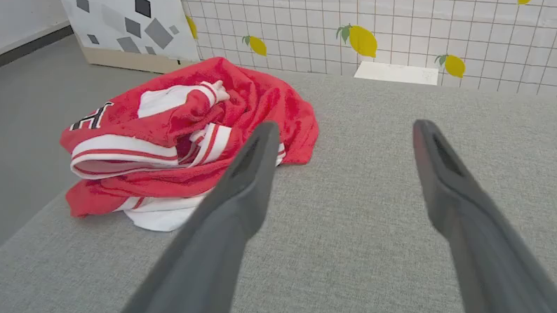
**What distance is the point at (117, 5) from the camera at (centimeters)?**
119.5

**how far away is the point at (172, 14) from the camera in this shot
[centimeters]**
112.5

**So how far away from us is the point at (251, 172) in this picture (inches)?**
3.6

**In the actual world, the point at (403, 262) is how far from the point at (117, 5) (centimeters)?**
129.3

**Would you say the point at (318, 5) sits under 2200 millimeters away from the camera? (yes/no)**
yes

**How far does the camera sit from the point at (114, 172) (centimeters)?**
29.4

